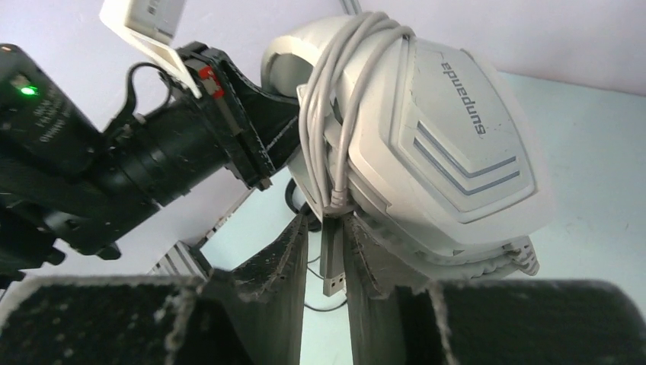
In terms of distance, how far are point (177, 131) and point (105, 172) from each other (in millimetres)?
48

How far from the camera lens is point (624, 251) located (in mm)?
426

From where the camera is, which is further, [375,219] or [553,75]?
[553,75]

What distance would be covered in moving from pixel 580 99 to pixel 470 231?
61.4cm

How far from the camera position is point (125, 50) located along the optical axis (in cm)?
57.6

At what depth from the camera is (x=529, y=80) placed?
0.64 meters

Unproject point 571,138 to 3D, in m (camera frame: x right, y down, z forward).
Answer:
(0.410, -0.075, 0.541)

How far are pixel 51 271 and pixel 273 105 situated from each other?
0.69 m

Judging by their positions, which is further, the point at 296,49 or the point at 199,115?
the point at 199,115

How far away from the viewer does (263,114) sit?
240 millimetres

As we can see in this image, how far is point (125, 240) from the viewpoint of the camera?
72.3 cm

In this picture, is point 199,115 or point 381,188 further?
point 199,115

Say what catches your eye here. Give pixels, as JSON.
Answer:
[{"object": "cord", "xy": [335, 99]}]

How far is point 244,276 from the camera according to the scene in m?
0.08

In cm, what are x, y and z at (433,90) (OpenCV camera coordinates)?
(4.6, -3.9, 14.0)

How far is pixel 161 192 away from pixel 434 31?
2.349ft

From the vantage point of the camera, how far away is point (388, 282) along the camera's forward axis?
0.244ft

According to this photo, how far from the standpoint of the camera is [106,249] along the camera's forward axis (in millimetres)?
212
